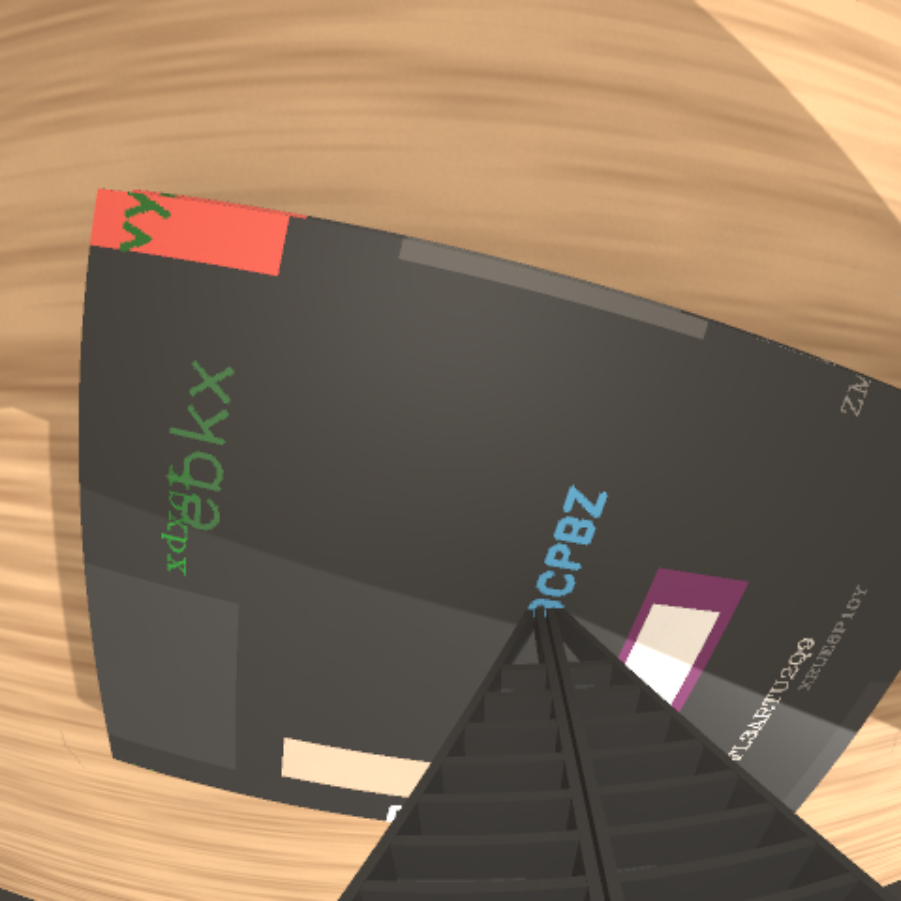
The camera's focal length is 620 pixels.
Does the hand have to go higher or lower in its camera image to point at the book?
Up.
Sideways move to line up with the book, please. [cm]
1.5 cm to the left.
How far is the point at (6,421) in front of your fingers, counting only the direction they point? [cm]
About 1.1 cm.
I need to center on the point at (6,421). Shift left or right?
Left.
